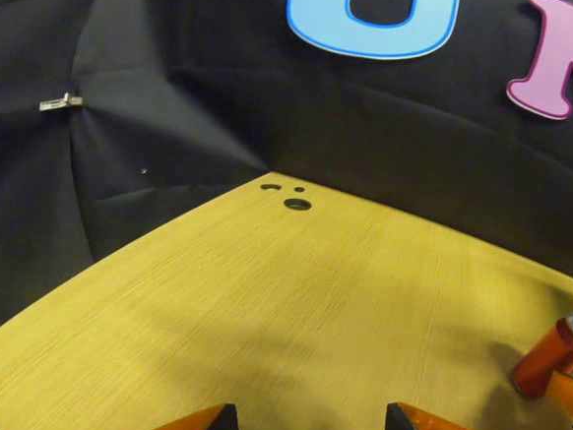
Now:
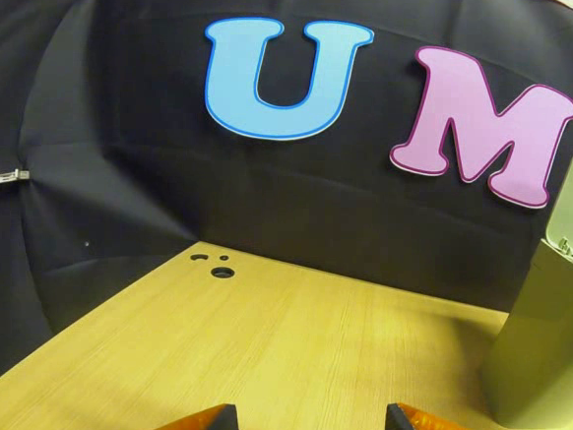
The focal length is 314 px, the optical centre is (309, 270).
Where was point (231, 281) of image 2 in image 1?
[307, 215]
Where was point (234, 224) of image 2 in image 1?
[315, 155]
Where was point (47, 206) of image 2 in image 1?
[101, 132]
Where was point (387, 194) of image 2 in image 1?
[500, 132]
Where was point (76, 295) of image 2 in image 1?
[128, 228]
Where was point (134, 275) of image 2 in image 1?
[196, 207]
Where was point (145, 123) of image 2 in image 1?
[216, 43]
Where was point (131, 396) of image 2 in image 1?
[167, 347]
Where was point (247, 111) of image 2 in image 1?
[339, 28]
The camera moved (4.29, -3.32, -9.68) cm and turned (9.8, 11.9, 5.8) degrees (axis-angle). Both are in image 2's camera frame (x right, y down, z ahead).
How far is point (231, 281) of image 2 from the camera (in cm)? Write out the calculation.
In image 1: (307, 215)
Lens distortion: too large to triangulate
Estimated depth: about 67.0 cm
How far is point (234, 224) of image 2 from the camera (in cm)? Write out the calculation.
In image 1: (315, 155)
Lens distortion: too large to triangulate
Estimated depth: about 72.5 cm
